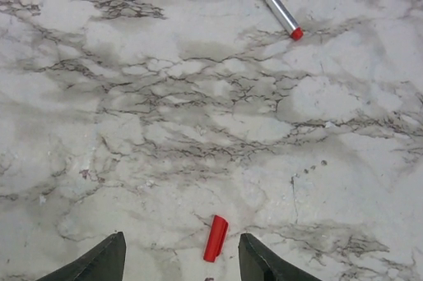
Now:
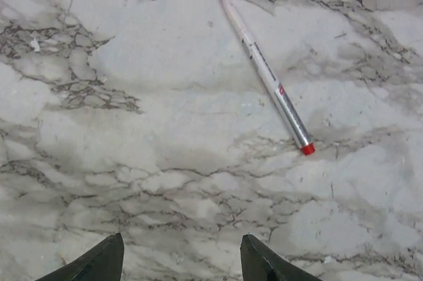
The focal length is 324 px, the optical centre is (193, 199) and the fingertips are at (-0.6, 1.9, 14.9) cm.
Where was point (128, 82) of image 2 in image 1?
out of view
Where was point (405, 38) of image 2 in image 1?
out of view
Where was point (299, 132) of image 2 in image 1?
[289, 21]
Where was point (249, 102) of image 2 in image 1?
[247, 6]
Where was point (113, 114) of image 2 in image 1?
[143, 20]
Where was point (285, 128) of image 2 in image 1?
[278, 23]
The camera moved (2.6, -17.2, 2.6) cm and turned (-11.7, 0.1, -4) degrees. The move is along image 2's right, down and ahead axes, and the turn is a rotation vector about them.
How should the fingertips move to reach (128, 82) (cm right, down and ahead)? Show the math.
Match in image 1: out of view, so can't triangulate
Depth ≈ 24.0 cm
Right of the camera = (x - centre x) · depth / focal length = (128 - 193) · 24.0 / 324 = -4.8 cm
Down from the camera = (y - centre y) · depth / focal length = (82 - 199) · 24.0 / 324 = -8.7 cm
Offset = (right, down, depth) - fingertips = (-4.8, -8.7, 24.0) - (-0.6, 1.9, 14.9) = (-4.2, -10.6, 9.1) cm
Between the fingers? no
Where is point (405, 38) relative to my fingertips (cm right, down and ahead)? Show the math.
Match in image 1: out of view, so can't triangulate
Depth ≈ 23.8 cm
Right of the camera ≈ 15.8 cm
Down from the camera ≈ -12.1 cm
Offset = (right, down, depth) - fingertips = (15.8, -12.1, 23.8) - (-0.6, 1.9, 14.9) = (16.4, -14.0, 8.9) cm
Between the fingers? no
